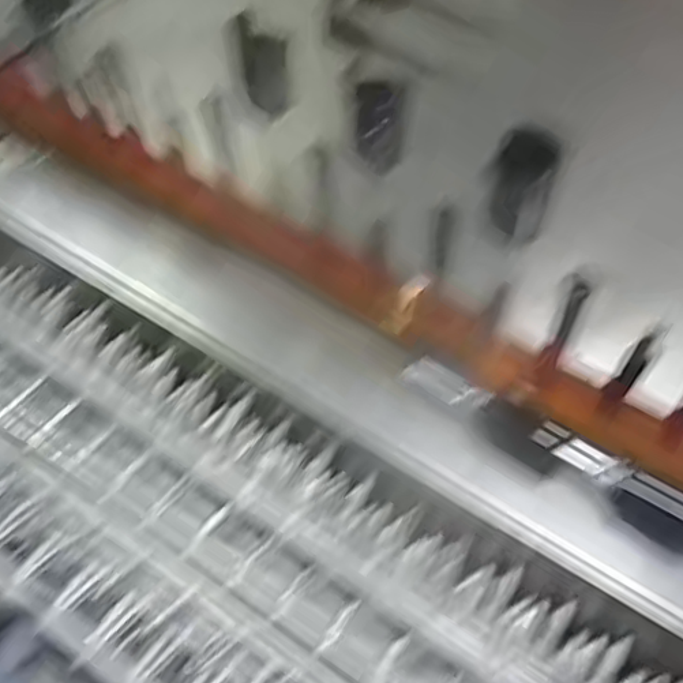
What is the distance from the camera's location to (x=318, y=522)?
2.112 ft

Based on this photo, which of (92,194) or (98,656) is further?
(92,194)

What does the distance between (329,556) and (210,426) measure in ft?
0.524

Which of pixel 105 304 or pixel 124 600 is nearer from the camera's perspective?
pixel 124 600

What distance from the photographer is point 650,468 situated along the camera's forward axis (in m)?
0.556

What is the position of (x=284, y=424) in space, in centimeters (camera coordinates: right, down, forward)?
(-5.2, 7.6, 71.5)

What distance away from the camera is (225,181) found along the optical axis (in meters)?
0.708

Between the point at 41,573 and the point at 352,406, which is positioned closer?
the point at 41,573

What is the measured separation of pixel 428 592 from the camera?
60.0cm

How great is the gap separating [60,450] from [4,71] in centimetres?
44.7

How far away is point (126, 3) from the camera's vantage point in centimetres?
98.0

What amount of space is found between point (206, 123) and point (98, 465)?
319mm

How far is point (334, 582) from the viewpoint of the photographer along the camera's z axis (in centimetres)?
62.5

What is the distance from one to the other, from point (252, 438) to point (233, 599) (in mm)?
135

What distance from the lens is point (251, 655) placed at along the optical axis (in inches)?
24.58

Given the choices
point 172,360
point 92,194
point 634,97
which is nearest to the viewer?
point 172,360

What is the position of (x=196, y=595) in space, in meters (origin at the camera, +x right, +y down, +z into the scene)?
(-0.119, 0.209, 0.652)

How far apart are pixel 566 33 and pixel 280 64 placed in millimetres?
617

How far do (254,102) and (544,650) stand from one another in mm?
467

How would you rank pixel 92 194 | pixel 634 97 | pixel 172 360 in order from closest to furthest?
pixel 172 360 → pixel 92 194 → pixel 634 97

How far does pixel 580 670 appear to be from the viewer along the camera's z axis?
1.942 feet

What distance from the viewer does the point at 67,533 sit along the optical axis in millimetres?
695

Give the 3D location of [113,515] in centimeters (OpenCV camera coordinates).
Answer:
(-19.9, 15.3, 69.3)
